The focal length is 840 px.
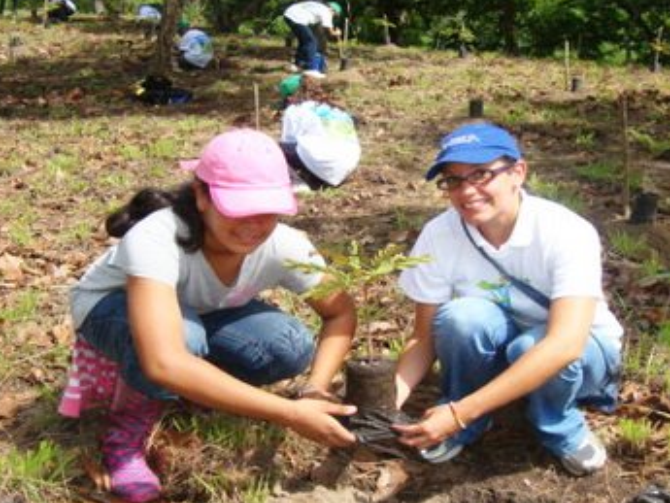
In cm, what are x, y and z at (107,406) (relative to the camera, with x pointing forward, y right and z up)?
(306, -81, -56)

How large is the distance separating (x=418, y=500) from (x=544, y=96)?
8138mm

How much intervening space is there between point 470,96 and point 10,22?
38.8 feet

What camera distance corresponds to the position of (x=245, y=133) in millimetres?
2425

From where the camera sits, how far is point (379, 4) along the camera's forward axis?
19596 mm

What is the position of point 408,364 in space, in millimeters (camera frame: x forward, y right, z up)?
(2721, 242, -368)

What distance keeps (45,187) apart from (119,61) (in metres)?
7.33

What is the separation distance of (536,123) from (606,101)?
1667 millimetres

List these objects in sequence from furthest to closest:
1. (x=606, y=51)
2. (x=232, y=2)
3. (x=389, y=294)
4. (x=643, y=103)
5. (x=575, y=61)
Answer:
(x=232, y=2) → (x=606, y=51) → (x=575, y=61) → (x=643, y=103) → (x=389, y=294)

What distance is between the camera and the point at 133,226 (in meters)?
2.63

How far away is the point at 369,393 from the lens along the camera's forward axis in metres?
2.41

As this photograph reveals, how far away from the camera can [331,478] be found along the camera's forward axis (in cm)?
271

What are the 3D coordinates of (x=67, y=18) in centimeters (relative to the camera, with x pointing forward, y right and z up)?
(1881, -586, 511)

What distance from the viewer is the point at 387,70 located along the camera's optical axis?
1240cm

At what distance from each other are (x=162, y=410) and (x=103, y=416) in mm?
394

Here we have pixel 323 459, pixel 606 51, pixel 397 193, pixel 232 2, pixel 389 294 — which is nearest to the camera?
pixel 323 459

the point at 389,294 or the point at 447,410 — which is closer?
the point at 447,410

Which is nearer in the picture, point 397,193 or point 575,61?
point 397,193

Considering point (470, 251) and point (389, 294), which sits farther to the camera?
point (389, 294)

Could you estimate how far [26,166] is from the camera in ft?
23.5

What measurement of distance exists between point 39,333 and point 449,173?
7.38 feet

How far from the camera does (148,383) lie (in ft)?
8.55

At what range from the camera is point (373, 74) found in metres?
12.0
